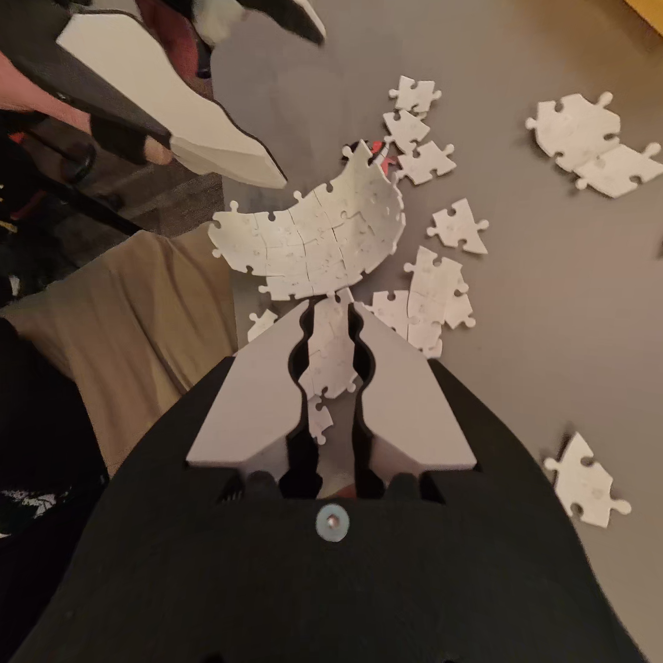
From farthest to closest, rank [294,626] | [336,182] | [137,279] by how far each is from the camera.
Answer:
[137,279], [336,182], [294,626]

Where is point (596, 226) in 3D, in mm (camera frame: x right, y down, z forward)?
(153, -61, 161)

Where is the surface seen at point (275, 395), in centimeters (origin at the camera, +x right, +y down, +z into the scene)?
(-1.6, 1.8, 8.0)

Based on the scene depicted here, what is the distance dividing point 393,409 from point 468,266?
0.455 feet

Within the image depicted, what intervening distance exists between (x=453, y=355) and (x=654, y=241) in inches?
4.74

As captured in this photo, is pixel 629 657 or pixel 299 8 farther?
pixel 299 8

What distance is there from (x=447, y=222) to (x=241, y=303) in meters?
0.16

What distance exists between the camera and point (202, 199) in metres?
1.21

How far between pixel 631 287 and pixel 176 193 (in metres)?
1.54

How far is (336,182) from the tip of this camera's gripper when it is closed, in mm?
101

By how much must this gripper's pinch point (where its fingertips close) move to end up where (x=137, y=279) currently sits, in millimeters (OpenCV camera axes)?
(-202, -39, 137)

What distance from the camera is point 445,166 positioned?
0.625 ft

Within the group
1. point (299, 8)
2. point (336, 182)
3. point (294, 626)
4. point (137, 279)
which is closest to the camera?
point (294, 626)

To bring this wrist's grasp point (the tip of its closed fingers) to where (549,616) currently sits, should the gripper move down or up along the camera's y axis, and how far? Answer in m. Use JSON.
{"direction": "down", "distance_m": 0.056}

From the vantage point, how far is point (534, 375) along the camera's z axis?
157 millimetres

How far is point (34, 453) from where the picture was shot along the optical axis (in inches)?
8.02

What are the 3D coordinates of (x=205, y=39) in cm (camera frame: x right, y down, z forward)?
(-7.6, -17.7, 16.8)

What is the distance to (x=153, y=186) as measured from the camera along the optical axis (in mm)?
1324

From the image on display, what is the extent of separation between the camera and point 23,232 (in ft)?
4.12

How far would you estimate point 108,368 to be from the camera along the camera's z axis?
0.27 metres

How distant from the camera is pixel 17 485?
187 millimetres

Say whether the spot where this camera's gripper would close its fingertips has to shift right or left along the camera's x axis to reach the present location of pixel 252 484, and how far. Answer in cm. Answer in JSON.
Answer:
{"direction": "left", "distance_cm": 1.7}

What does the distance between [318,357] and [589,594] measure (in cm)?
16.0

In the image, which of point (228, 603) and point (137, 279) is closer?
point (228, 603)

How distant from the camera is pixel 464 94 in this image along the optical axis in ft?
0.65

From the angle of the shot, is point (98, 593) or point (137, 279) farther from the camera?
point (137, 279)

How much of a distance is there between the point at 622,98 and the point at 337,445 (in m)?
0.28
